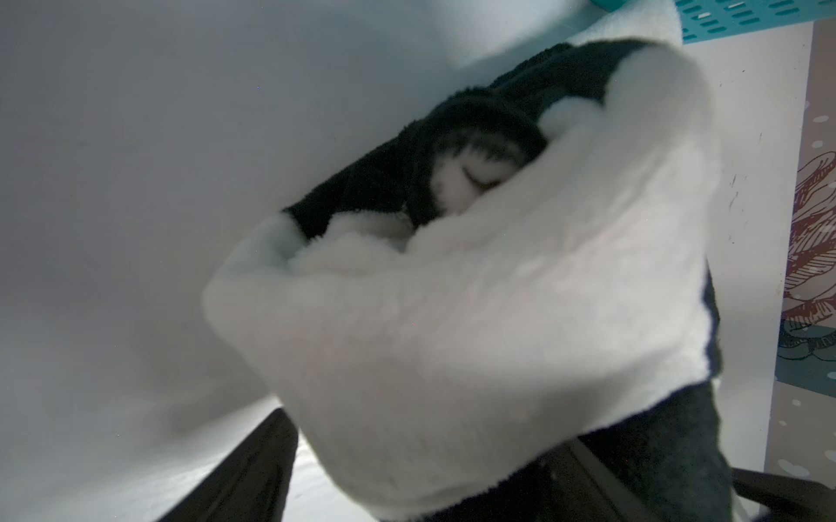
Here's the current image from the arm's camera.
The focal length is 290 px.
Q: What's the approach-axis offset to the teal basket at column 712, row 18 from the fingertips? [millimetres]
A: 137 millimetres
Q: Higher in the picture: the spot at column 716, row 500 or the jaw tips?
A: The jaw tips
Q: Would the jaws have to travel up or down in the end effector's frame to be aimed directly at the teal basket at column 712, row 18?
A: Up
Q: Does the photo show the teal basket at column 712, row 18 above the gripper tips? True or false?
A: True
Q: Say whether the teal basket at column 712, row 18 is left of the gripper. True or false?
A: False
